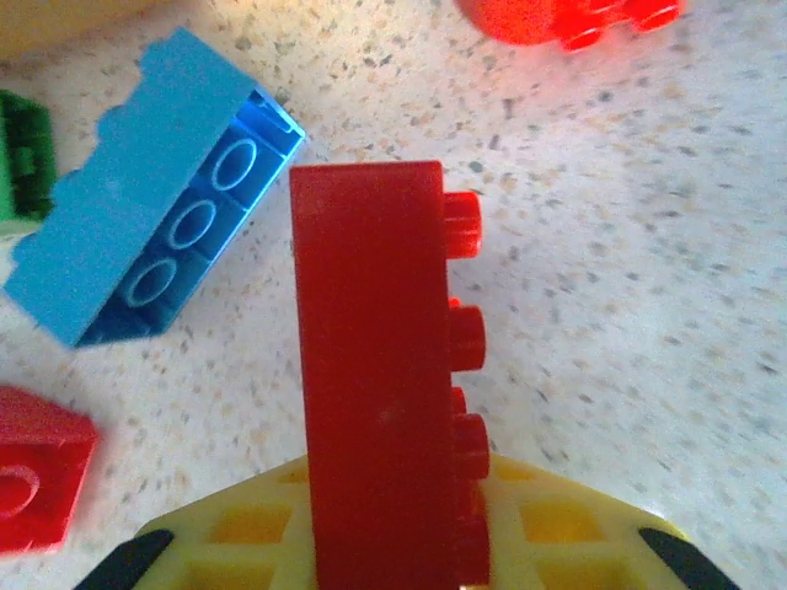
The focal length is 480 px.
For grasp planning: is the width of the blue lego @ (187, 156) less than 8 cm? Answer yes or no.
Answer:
yes
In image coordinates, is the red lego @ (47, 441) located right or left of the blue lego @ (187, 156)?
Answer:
left
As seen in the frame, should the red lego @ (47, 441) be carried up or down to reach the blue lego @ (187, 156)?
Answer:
up
